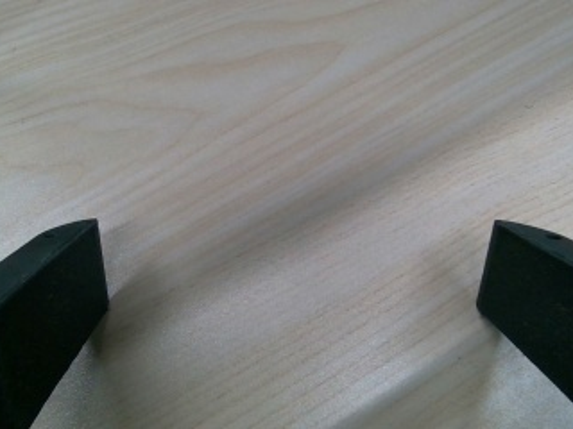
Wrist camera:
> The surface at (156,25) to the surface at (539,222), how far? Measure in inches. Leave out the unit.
9.2
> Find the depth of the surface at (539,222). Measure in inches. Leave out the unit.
7.2
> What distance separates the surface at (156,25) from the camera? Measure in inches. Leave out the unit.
9.2
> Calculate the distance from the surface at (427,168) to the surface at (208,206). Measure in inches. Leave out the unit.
4.2
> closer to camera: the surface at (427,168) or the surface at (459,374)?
surface at (459,374)
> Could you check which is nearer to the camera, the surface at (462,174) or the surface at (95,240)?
surface at (95,240)
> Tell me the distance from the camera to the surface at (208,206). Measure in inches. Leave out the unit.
6.9
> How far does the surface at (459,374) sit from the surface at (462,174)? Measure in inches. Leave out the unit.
3.7
